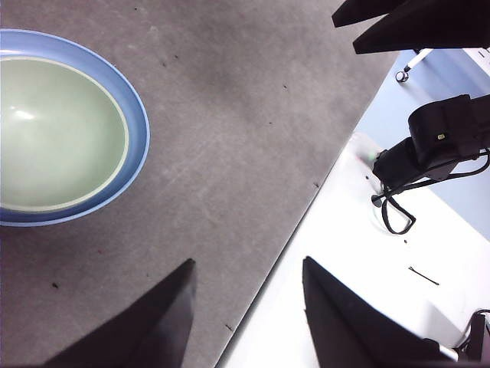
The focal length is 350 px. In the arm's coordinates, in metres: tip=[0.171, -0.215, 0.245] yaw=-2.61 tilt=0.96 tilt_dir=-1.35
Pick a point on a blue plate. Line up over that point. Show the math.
Blue plate: pixel (17, 42)
Spot straight below the gripper: (150, 342)
Offset right in the image ≈ -0.164 m
Offset up in the image ≈ 0.242 m
Image right, in the arm's axes = (cos(yaw), sin(yaw)) = (cos(-2.61), sin(-2.61)) = (-0.862, -0.507)
Image up, in the arm's axes = (-sin(yaw), cos(yaw)) = (0.507, -0.862)
Move = offset right × image right + offset up × image up = -0.164 × (-0.862, -0.507) + 0.242 × (0.507, -0.862) = (0.264, -0.125) m
Goal = tip + move = (0.171, -0.215) + (0.264, -0.125) = (0.435, -0.340) m
Distance to move = √(0.264² + (-0.125)²) = 0.292 m
Lined up already (within 0.02 m)? 0.292 ≥ 0.02, so no
